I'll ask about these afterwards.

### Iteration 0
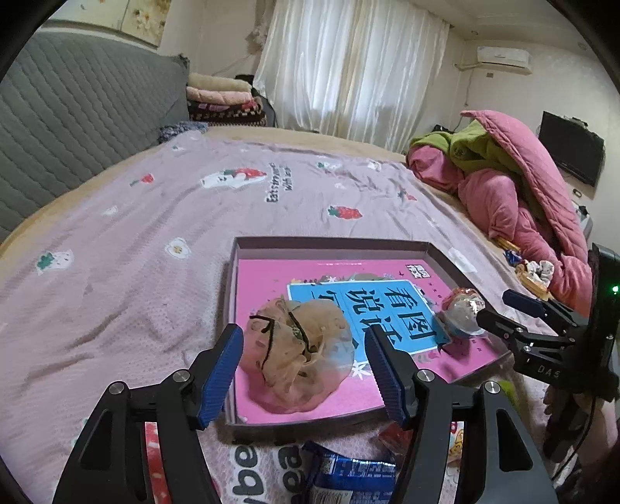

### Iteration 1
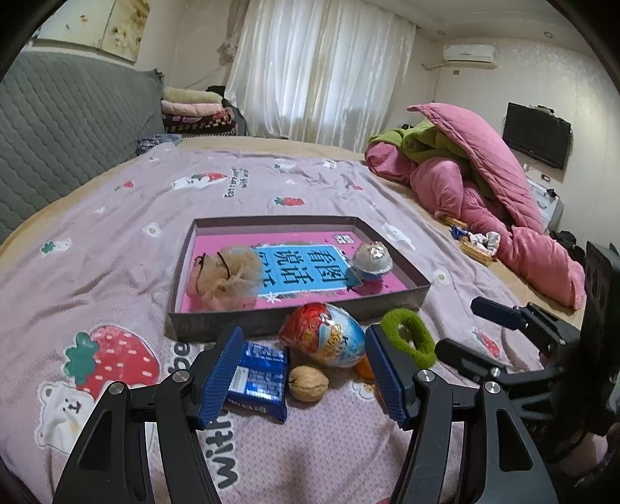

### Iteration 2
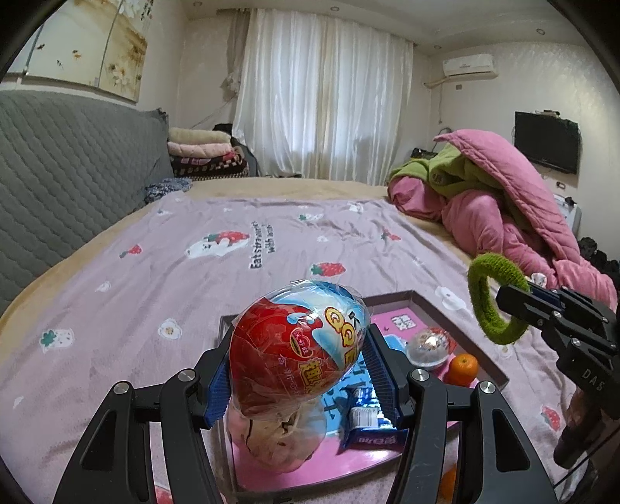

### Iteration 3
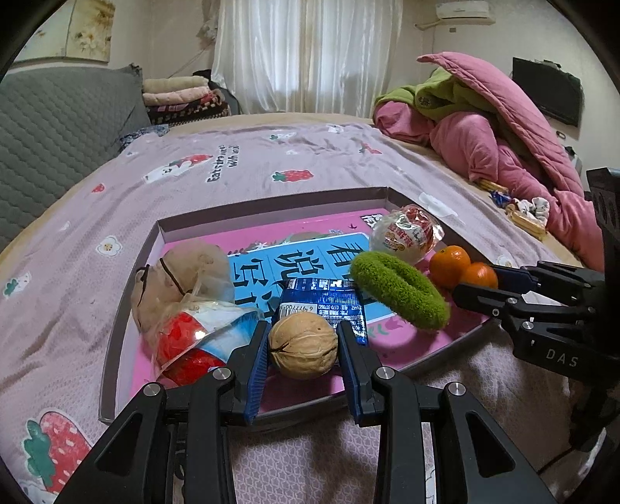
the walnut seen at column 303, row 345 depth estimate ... 0.097 m
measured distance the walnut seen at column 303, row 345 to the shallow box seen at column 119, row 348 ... 0.126 m
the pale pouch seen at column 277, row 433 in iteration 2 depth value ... 0.152 m
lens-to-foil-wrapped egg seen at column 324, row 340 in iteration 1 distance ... 0.184 m
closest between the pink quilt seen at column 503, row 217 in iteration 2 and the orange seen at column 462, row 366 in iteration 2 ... The orange
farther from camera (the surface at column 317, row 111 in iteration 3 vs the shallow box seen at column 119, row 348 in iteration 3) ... The surface at column 317, row 111 in iteration 3
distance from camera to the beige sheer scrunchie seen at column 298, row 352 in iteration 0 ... 0.159 m
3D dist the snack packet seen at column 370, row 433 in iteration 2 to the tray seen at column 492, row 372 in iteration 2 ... 0.177 m
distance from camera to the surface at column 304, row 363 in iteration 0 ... 0.158 m
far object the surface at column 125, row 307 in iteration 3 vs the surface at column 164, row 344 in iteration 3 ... The surface at column 125, row 307 in iteration 3
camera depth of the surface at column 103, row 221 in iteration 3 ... 0.268 m
